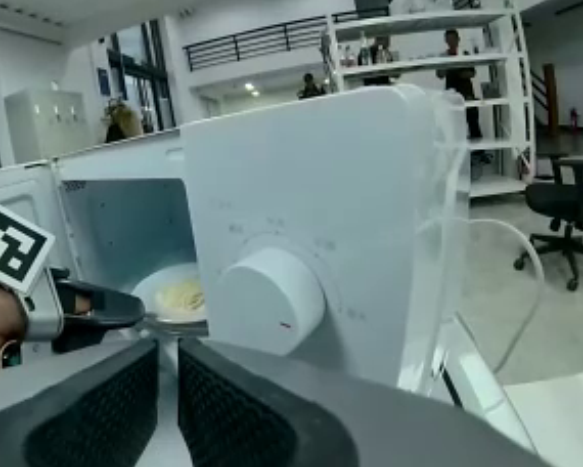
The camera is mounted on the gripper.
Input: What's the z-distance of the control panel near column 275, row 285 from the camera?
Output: 10.1cm
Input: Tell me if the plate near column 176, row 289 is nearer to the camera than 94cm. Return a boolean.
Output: true
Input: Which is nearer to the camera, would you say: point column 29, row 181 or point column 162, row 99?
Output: point column 29, row 181
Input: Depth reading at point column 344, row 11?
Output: 572.7cm
